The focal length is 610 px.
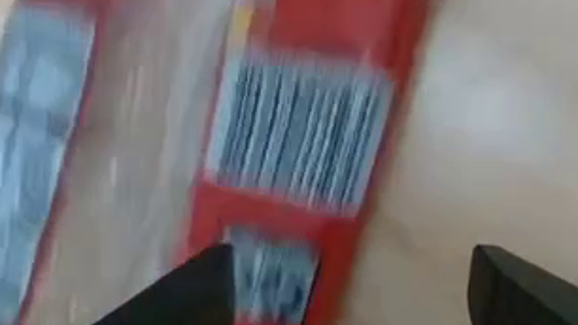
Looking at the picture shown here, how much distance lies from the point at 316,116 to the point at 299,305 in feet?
0.118

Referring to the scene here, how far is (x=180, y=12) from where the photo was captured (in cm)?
13.6

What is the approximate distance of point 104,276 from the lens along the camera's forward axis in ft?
0.463

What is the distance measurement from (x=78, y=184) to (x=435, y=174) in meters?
0.081

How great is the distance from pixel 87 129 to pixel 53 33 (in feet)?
0.083

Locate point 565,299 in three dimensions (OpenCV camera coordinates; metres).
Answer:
(0.037, 0.018, 0.081)

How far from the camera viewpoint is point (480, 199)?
0.404 feet

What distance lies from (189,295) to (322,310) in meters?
0.041

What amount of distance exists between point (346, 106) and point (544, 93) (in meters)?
0.041

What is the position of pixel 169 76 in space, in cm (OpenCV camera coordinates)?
(-2.7, -1.9, 13.6)

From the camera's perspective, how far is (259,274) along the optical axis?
11.7 centimetres

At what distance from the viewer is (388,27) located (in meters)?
0.114

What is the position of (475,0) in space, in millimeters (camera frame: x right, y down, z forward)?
(40, -34, 129)

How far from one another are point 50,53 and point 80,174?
0.030 meters

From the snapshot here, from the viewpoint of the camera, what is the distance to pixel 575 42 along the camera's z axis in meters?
0.120

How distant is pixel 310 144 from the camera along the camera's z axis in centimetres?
11.6

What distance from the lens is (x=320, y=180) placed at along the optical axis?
114mm

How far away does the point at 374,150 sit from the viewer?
0.113 metres
